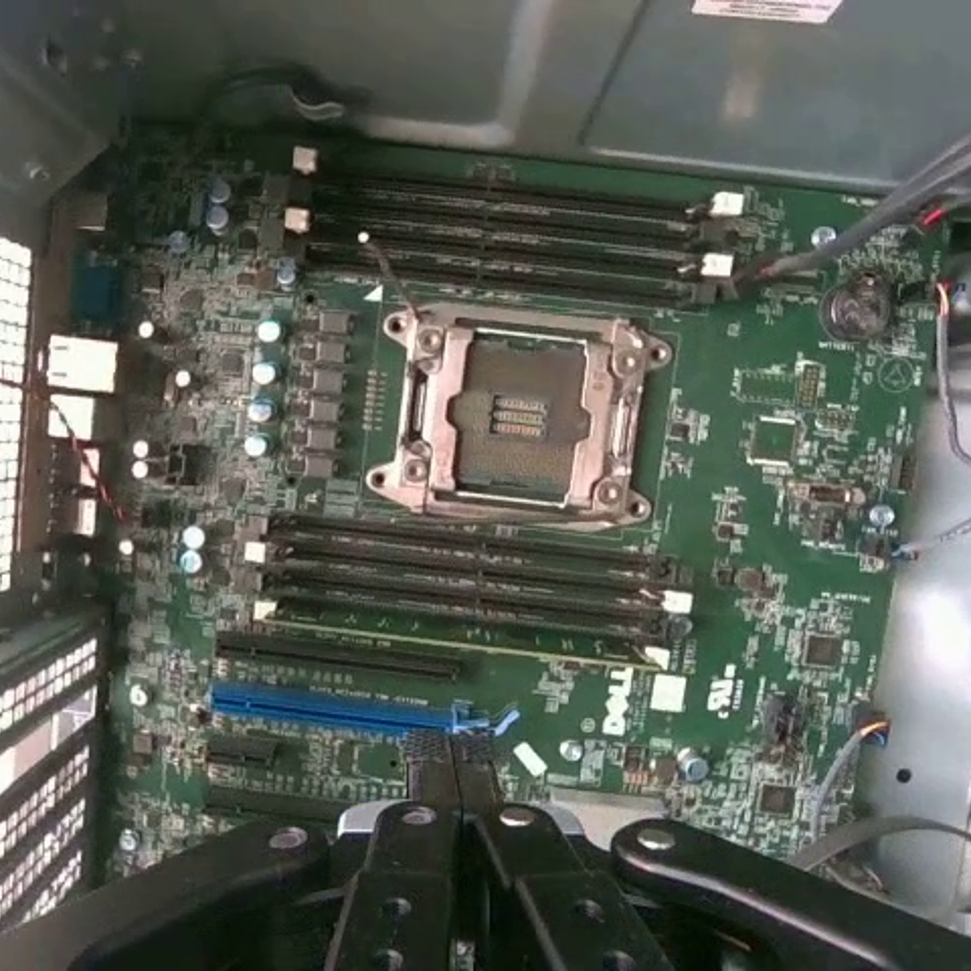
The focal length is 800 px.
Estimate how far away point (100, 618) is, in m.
0.29
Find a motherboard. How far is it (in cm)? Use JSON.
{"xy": [484, 464], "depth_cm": 28.8}
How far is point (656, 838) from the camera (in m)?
0.10
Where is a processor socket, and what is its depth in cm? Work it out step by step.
Pixel: (520, 403)
Opposite edges: (403, 405), (636, 428)
Size in the image = √((636 − 403)² + (428 − 405)²) = 234 px
Physical size ≈ 8.3 cm
Distance = focal length × physical size / size in the image = 800 × 8.3 / 234 = 28.4 cm
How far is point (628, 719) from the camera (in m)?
0.30
